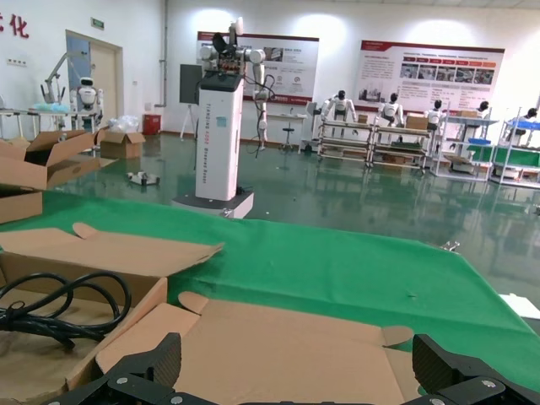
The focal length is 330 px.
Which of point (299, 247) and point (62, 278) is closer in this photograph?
point (62, 278)

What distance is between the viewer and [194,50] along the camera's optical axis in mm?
6718

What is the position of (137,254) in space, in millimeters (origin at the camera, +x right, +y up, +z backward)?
(-229, -85, -563)

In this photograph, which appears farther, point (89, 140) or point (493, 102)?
point (493, 102)

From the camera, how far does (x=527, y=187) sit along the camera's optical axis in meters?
5.548

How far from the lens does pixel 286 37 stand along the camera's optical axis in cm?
635.7

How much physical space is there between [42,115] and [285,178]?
130.90 inches

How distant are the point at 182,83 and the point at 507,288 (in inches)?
251.13

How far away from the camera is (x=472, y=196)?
15.774 feet

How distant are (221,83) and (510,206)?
430.3 cm

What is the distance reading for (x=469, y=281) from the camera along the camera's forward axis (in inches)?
23.97

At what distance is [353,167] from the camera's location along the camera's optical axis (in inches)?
233.57

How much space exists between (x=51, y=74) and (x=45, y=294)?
5.716m

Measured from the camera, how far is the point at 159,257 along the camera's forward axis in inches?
21.87

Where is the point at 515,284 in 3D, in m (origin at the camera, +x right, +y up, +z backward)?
(1.832, -0.603, -2.453)

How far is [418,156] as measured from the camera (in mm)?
6027

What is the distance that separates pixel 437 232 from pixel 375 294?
124.94 inches

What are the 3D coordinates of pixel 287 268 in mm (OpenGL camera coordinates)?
(28, -116, -597)

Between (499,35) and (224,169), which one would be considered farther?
(499,35)

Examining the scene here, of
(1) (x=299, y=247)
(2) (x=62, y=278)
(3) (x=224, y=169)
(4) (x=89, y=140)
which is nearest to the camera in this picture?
(2) (x=62, y=278)

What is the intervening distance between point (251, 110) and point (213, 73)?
4021 mm

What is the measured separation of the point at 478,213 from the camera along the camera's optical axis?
159.25 inches

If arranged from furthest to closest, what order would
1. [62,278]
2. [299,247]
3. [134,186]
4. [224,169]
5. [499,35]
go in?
[499,35]
[134,186]
[224,169]
[299,247]
[62,278]
